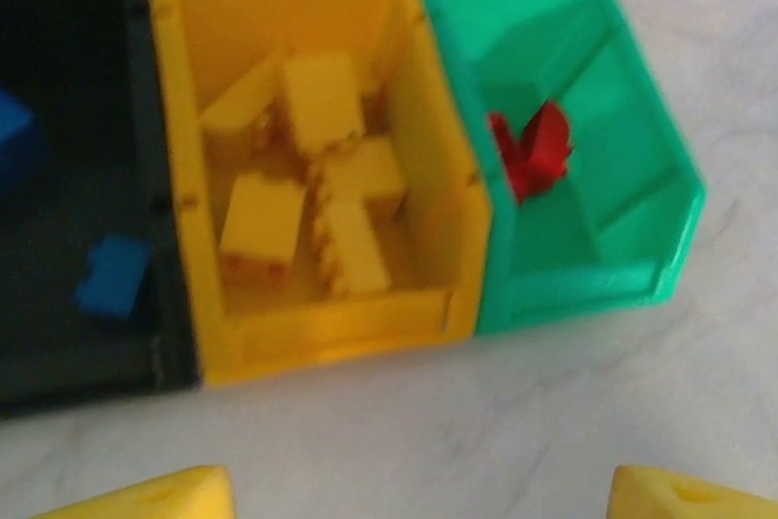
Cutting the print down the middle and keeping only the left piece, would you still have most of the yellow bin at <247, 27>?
yes

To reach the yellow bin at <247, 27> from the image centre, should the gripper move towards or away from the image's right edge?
away from

